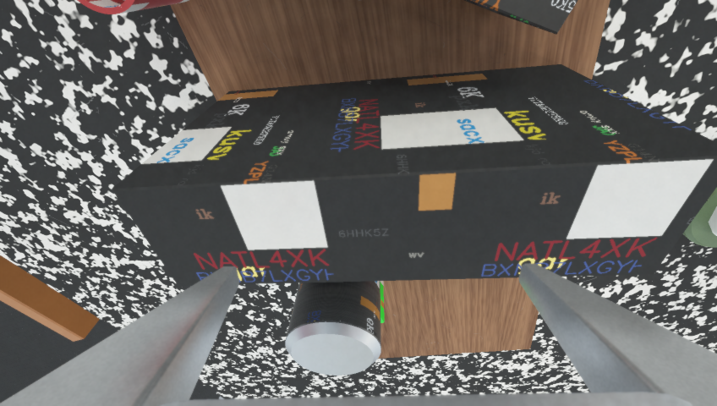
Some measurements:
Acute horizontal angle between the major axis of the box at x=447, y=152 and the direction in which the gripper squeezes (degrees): 6
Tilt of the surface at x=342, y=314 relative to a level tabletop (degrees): 90
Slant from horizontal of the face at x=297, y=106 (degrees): 90
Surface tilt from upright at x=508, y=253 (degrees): 90
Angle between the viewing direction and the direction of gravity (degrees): 37
